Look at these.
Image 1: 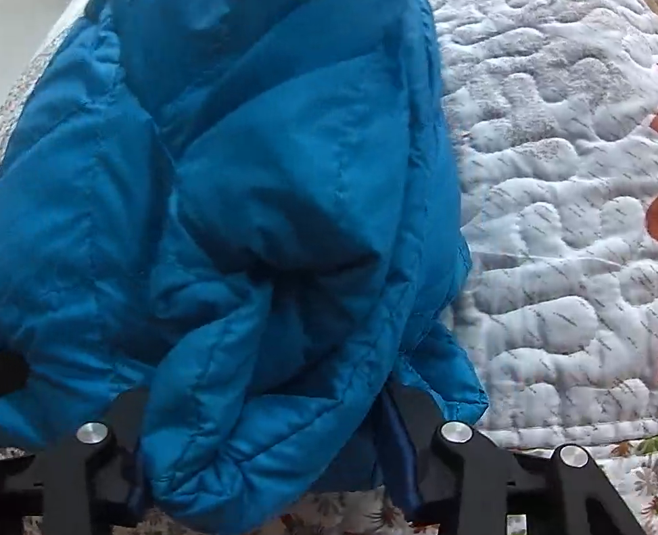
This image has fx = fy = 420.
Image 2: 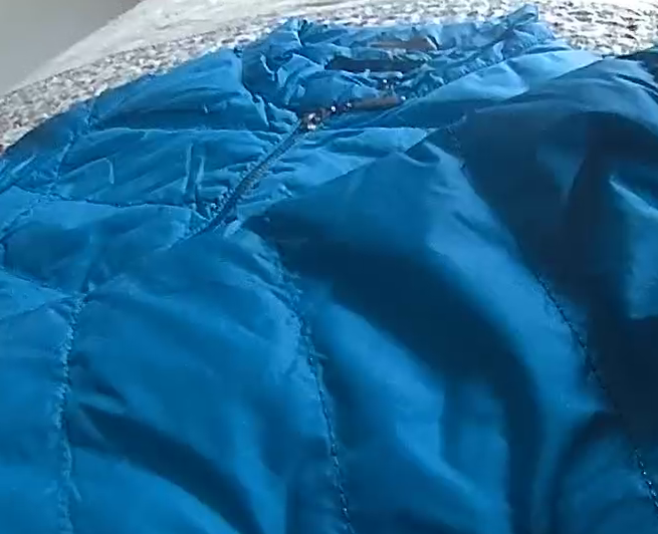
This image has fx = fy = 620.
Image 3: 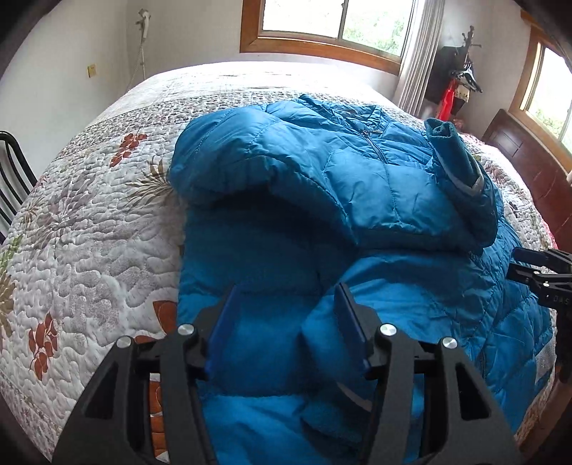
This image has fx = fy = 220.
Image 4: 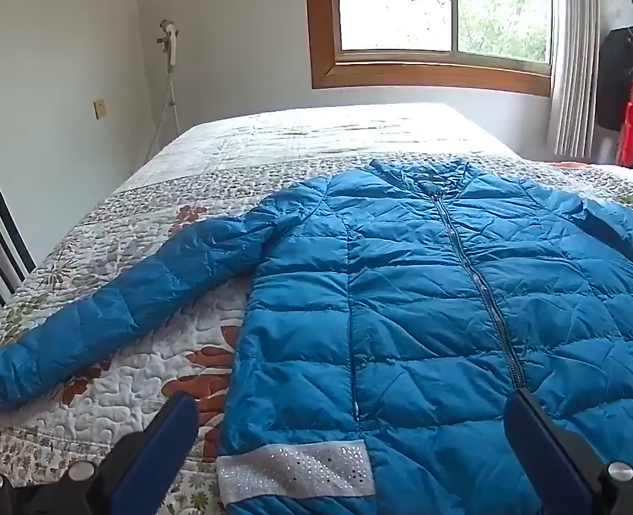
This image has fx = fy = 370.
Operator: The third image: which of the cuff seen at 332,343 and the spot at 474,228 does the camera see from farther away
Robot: the spot at 474,228
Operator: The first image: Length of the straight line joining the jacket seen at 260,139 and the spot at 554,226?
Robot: 4.3 inches
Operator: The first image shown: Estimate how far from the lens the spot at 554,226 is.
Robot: 5.3 inches
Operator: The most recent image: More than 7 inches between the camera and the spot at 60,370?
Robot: yes
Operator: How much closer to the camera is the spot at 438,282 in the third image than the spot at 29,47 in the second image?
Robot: 50.3 inches
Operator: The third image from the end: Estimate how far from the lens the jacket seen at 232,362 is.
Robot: 5.8 inches
